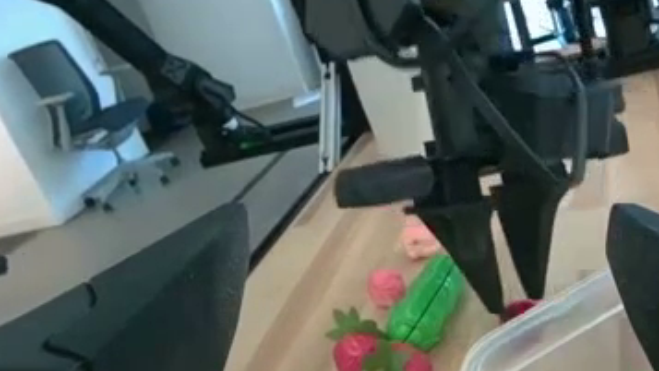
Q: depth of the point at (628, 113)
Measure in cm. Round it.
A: about 57 cm
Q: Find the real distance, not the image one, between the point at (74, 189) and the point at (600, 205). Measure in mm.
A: about 3943 mm
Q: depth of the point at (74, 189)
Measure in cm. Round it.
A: about 396 cm
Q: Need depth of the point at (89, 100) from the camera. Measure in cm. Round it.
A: about 382 cm
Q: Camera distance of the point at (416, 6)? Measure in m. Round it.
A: about 0.26 m
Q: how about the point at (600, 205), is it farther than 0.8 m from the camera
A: no
